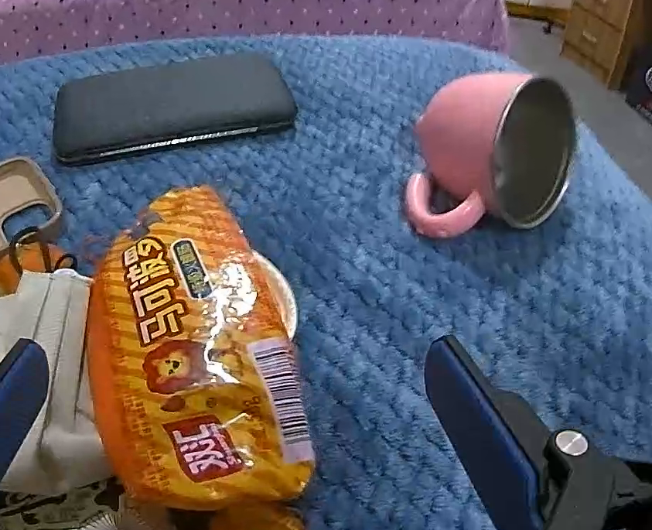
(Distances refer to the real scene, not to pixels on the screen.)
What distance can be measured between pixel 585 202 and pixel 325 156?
0.16 m

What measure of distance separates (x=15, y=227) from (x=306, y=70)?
0.735 feet

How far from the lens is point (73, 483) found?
114 millimetres

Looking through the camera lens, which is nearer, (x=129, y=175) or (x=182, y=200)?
(x=182, y=200)

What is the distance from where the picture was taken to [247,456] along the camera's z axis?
11.8 cm

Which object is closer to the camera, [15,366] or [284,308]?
[15,366]

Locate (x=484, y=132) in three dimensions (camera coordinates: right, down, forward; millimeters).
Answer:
(74, -58, 205)

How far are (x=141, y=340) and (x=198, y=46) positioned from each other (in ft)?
0.92

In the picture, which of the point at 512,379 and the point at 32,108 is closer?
the point at 512,379

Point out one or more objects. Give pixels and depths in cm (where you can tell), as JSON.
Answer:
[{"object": "white tissue", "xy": [49, 340]}, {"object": "blue blanket", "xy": [428, 324], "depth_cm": 19.8}, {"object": "tipped pink mug", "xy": [489, 162], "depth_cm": 20.6}, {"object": "orange snack bag", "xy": [203, 340], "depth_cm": 13.8}]

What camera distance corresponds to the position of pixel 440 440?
0.16m

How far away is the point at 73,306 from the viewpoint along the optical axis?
5.79 inches

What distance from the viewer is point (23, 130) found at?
0.845 ft

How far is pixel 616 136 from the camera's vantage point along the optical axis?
1.43 meters

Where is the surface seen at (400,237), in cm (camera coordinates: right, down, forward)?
(3.7, -1.3, 23.3)

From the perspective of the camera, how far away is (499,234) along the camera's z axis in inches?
9.22

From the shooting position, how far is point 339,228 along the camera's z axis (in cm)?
23.3

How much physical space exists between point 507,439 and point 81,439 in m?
0.11
